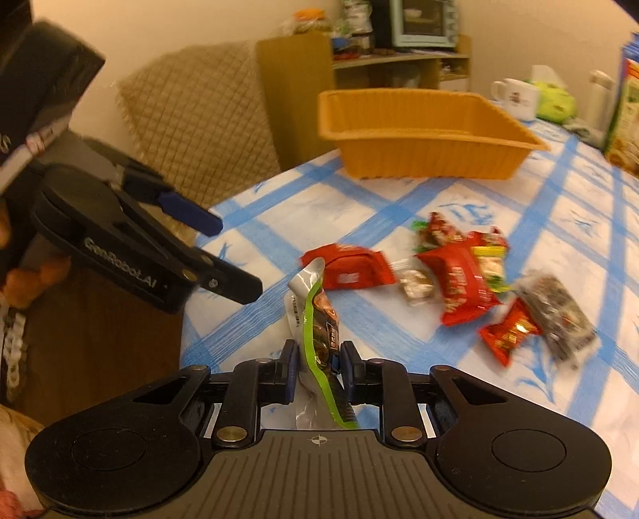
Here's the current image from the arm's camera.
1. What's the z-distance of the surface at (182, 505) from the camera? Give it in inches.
1.4 in.
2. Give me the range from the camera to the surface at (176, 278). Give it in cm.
10.9 cm.
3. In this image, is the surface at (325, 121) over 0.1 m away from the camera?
Yes.
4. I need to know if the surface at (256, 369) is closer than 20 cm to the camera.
Yes.
